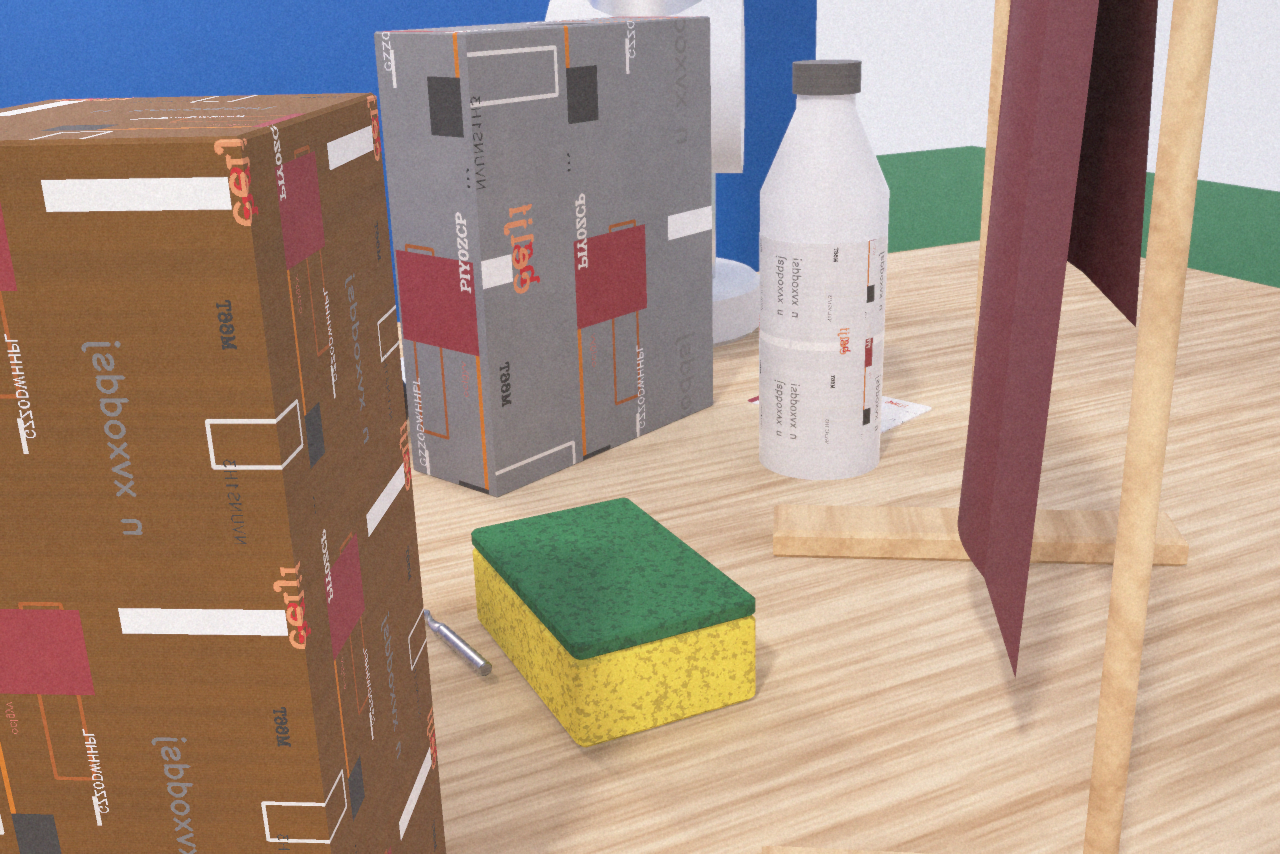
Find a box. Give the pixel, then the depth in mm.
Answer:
[548, 237], 577 mm

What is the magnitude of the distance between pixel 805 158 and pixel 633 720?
272 millimetres

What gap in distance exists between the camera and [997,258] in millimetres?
396

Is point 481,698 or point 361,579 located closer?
point 361,579

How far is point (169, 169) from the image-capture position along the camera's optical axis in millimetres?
195

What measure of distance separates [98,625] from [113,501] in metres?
0.024

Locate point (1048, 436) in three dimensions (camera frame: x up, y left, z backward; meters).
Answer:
(-0.005, -0.205, -0.642)

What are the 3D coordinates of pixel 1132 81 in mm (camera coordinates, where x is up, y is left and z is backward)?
(84, -119, -310)

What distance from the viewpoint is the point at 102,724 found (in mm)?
229

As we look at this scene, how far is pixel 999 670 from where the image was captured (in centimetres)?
43.0

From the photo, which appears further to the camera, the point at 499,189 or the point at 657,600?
the point at 499,189

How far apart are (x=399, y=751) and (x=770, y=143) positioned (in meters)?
1.200

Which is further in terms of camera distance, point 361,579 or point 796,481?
point 796,481

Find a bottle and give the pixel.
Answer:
(822,284)

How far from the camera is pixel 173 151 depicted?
194 millimetres

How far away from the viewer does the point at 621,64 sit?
1.940 feet

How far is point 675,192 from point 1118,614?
0.403m

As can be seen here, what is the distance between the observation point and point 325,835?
0.234 m

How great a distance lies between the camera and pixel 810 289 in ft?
1.858
